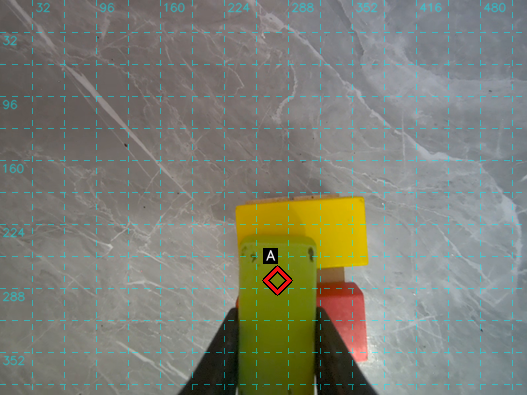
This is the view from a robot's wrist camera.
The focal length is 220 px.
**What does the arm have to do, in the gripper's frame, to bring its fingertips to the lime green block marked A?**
0.1 centimeters right / 2.2 centimeters up / 0.0 centimeters forward.

